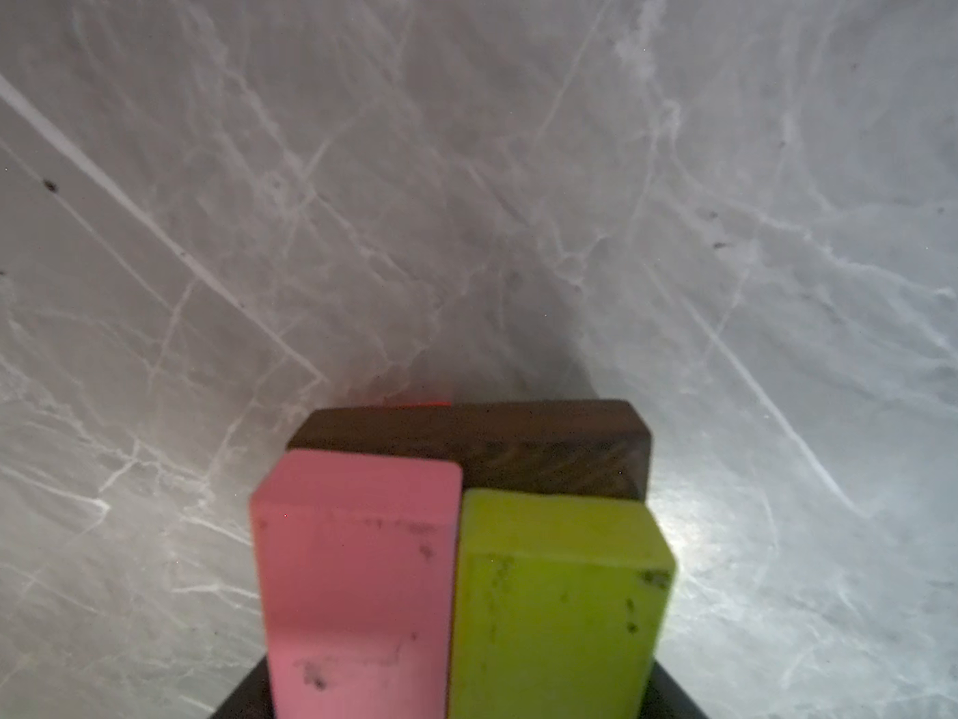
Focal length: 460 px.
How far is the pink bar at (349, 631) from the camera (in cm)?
6.7
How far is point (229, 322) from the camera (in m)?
0.10
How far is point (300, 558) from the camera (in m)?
0.06
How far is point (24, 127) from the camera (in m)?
0.09
